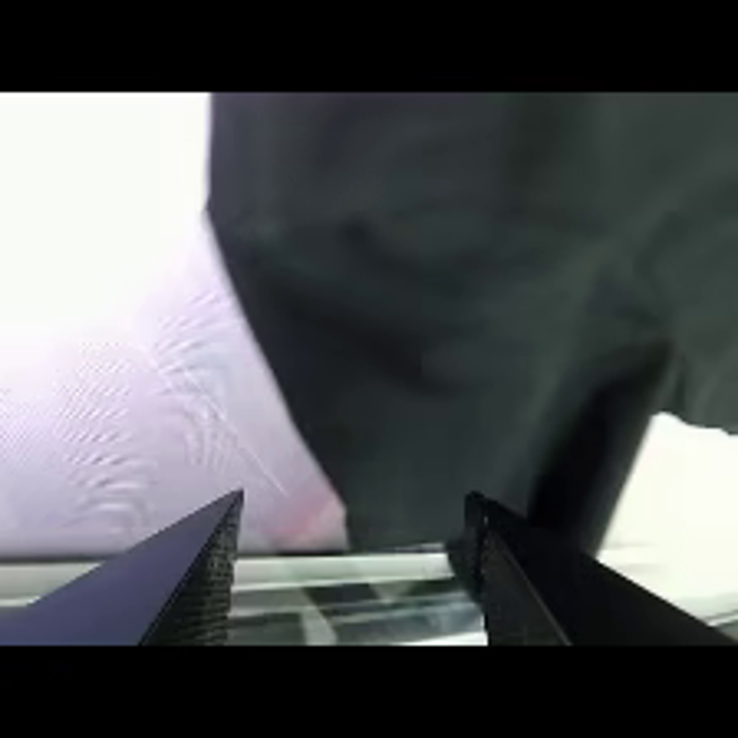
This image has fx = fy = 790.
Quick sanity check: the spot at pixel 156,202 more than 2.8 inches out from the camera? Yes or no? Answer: Yes
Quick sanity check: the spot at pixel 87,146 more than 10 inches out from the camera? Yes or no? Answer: No
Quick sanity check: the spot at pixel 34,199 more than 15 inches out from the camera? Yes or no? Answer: No
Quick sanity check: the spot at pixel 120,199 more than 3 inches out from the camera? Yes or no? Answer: Yes
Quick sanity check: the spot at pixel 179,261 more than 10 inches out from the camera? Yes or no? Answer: No
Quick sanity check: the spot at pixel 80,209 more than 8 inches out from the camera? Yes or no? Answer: No
